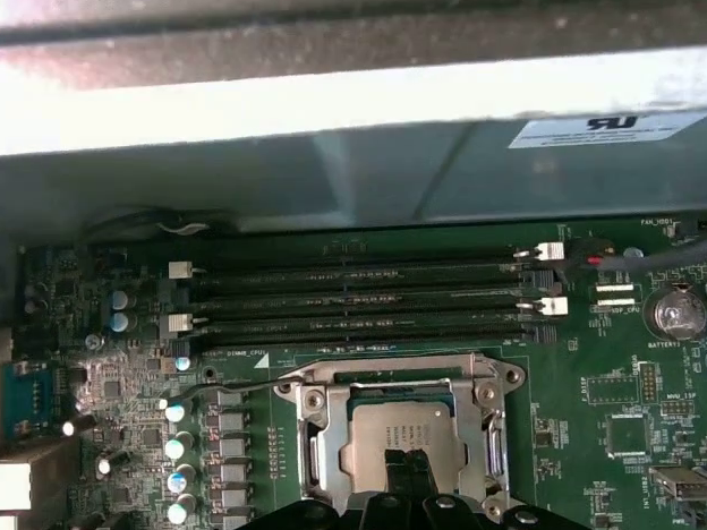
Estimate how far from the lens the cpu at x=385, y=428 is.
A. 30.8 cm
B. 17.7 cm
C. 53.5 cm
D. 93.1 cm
B.
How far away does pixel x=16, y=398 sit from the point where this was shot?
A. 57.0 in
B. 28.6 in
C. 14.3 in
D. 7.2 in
D.
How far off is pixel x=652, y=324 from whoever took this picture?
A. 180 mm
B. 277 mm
A.
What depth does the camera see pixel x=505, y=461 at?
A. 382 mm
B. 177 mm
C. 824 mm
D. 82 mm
B.
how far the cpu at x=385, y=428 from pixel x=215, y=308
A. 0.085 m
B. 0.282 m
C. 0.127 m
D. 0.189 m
A.
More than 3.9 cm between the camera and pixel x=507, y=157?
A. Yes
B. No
A.
